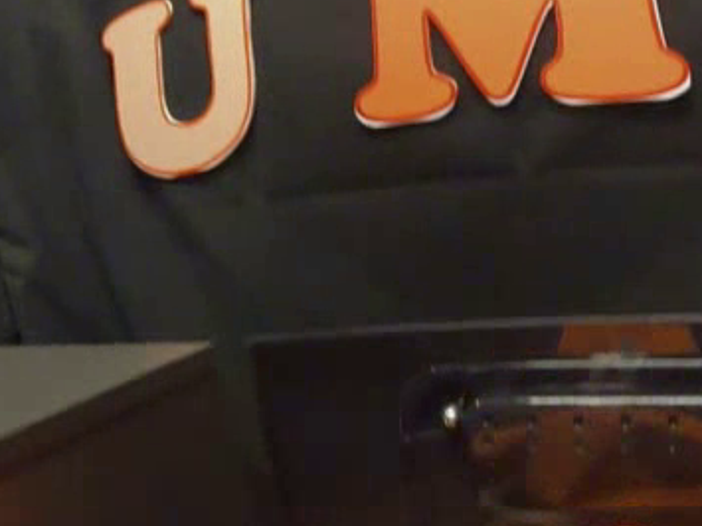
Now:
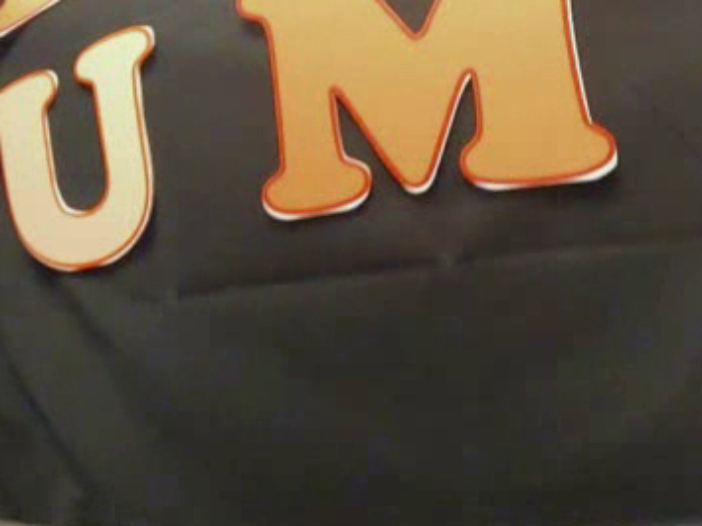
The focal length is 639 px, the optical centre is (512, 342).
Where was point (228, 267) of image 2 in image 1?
[319, 174]
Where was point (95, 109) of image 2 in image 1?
[206, 31]
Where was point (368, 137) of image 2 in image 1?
[456, 54]
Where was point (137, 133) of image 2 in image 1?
[243, 52]
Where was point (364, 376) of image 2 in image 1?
[439, 280]
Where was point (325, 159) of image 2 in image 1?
[415, 73]
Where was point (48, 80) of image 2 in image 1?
[163, 6]
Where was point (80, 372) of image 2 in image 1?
[165, 274]
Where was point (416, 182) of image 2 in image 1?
[498, 96]
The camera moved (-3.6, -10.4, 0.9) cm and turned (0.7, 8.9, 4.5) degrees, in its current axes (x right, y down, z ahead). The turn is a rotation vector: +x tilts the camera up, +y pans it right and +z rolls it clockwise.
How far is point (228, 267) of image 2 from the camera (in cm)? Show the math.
Same point in image 1: (319, 174)
Lens distortion: too large to triangulate
Depth ≈ 66.2 cm
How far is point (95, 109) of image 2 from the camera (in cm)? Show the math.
Same point in image 1: (206, 31)
Lens distortion: too large to triangulate
Depth ≈ 60.8 cm
